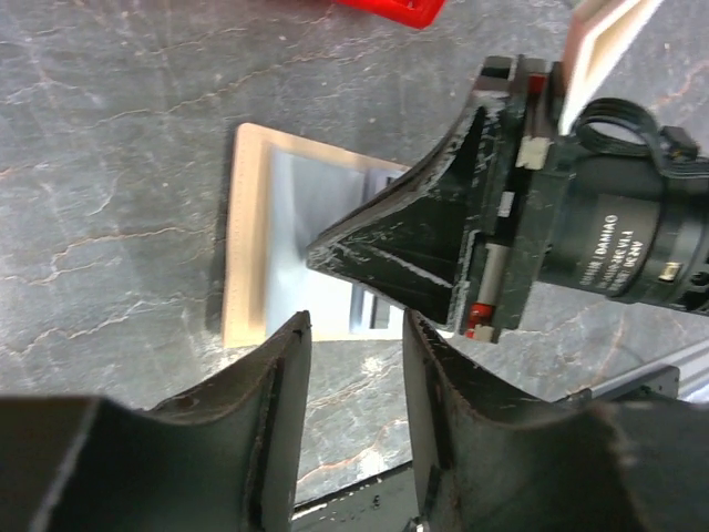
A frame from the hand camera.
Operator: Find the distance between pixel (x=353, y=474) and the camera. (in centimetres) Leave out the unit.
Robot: 26.6
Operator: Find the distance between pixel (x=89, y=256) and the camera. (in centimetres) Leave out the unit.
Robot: 17.7
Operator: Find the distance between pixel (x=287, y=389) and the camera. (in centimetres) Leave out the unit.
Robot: 10.4
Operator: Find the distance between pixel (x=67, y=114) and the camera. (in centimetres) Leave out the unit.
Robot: 16.8
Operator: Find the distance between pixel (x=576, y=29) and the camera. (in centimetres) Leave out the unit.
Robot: 12.5
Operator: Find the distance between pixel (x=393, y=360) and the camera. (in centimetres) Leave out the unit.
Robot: 27.3
